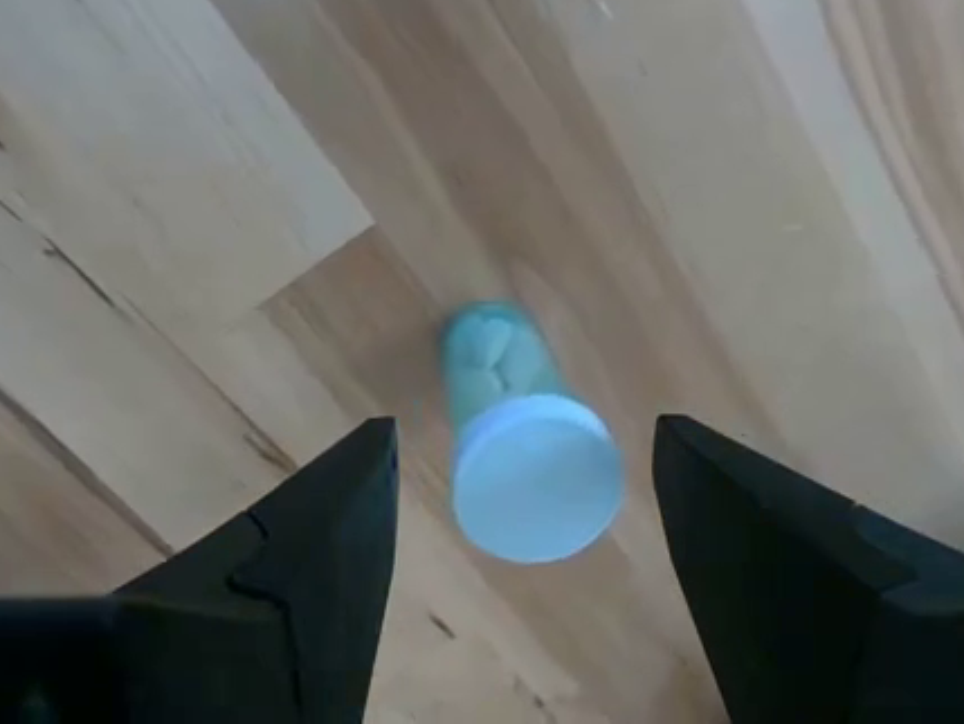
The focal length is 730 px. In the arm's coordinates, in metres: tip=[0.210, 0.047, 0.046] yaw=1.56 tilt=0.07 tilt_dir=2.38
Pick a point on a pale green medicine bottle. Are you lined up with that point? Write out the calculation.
Pale green medicine bottle: at (517, 437)
Spot straight below the gripper: (537, 444)
Gap right in the picture: about -0.005 m
Gap up in the picture: about 0.011 m
Picture right, in the arm's axes = (cos(yaw), sin(yaw)) = (cos(1.56), sin(1.56)) = (0.011, 1.000)
Picture up, in the arm's axes = (-sin(yaw), cos(yaw)) = (-1.000, 0.011)
Move = gap right * picture right + gap up * picture up = -0.005 * (0.011, 1.000) + 0.011 * (-1.000, 0.011) = (-0.011, -0.005) m
New position = tip + move = (0.210, 0.047) + (-0.011, -0.005) = (0.199, 0.042) m
Length of the move = sqrt((-0.011)^2 + (-0.005)^2) = 0.012 m
Lined up (within 0.02 m)? 0.012 < 0.02, so yes
